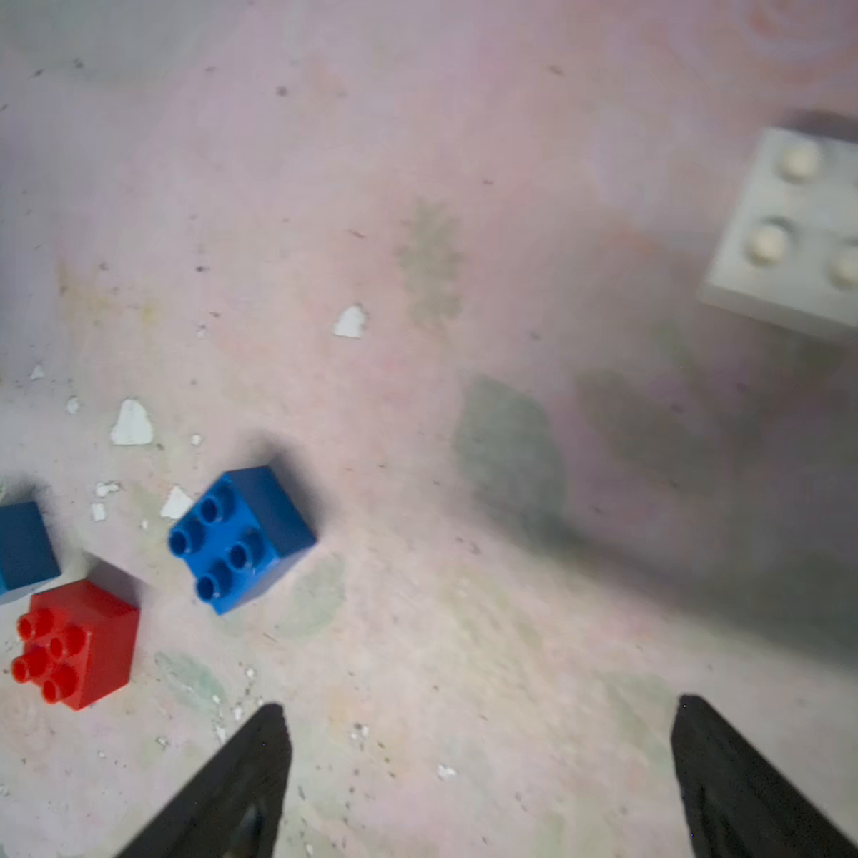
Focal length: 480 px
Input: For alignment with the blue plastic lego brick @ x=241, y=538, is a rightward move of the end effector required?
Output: no
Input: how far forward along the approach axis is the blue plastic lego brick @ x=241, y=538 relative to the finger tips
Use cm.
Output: 5.5 centimeters ahead.
